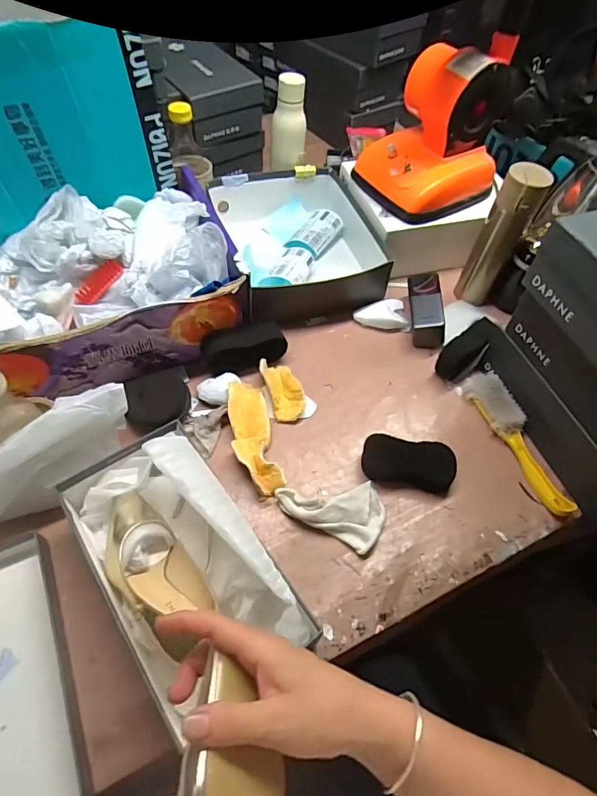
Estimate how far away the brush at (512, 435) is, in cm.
65.1
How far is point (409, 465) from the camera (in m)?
0.607
